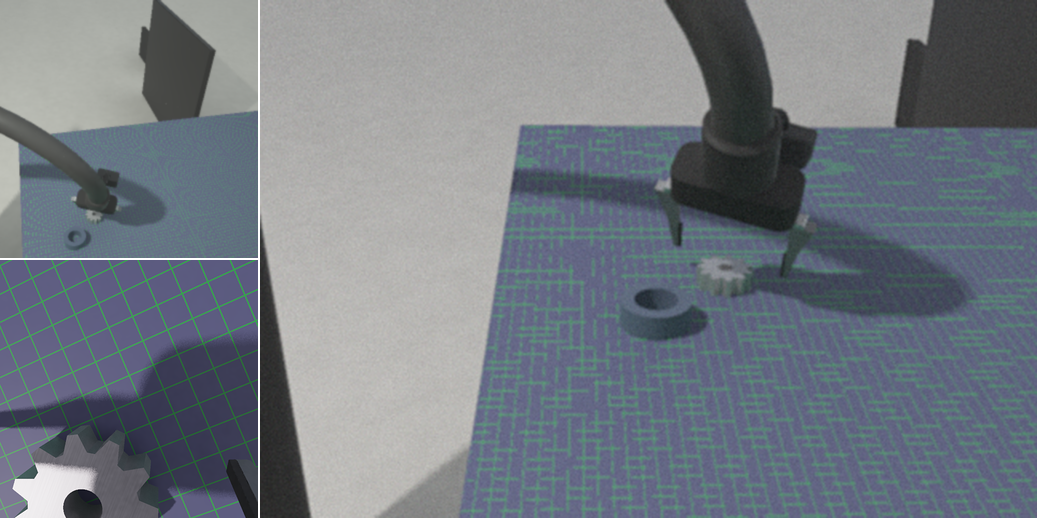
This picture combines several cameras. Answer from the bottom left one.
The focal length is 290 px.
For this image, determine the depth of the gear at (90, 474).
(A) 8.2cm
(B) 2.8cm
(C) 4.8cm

(A)

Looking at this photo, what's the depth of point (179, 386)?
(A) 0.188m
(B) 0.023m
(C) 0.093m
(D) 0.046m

(C)

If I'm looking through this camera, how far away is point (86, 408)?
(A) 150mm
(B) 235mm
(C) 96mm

(C)

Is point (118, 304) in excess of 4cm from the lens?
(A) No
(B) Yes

(B)

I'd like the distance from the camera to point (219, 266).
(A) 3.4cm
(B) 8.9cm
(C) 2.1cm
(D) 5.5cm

(B)

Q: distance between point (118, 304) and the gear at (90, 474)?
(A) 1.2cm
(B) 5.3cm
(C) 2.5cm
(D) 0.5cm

(B)

